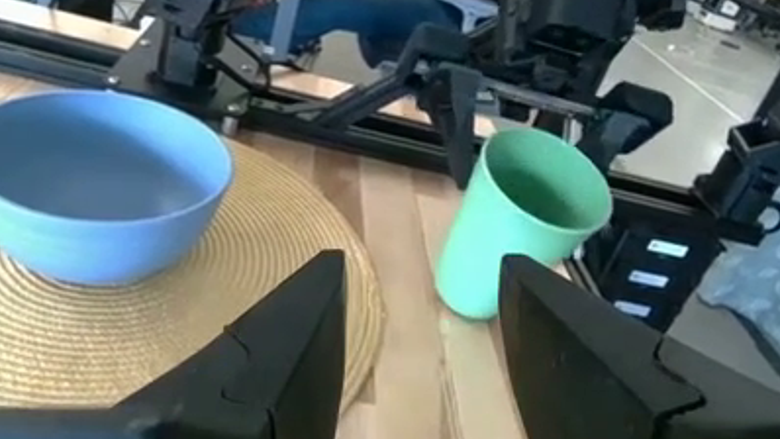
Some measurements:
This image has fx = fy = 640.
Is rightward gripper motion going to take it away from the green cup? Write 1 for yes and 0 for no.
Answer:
0
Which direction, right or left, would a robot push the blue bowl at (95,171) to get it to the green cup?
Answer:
right
